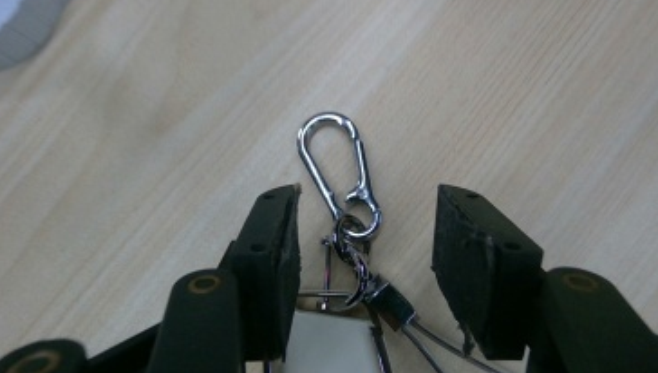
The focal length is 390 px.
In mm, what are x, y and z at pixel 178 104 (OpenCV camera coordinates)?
(-56, -31, 147)

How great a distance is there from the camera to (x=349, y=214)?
133mm

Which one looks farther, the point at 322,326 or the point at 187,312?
the point at 322,326

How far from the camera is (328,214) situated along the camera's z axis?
13.8 centimetres

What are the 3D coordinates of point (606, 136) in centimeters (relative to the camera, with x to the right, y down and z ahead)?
(9.7, -1.7, 13.4)

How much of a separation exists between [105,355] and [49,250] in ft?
0.345

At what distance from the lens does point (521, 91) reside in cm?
13.8

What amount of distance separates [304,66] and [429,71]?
46 mm

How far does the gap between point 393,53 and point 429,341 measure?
102mm

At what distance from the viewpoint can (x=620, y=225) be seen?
0.130m

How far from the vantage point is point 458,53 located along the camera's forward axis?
141 millimetres

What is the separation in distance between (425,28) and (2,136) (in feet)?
0.539

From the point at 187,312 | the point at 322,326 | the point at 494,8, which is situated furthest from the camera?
the point at 494,8

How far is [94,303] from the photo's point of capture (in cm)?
14.0

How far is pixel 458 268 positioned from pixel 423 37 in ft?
0.303

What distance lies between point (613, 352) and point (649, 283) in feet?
0.336

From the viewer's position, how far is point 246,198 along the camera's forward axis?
140mm

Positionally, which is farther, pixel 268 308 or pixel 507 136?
pixel 507 136

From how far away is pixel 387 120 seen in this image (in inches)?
5.52

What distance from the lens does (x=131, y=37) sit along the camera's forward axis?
0.497 ft

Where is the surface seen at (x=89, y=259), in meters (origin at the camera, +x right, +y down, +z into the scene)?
(-0.086, 0.026, 0.142)

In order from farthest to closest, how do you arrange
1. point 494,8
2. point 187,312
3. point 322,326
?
1. point 494,8
2. point 322,326
3. point 187,312

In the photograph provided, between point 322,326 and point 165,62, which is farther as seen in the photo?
point 165,62
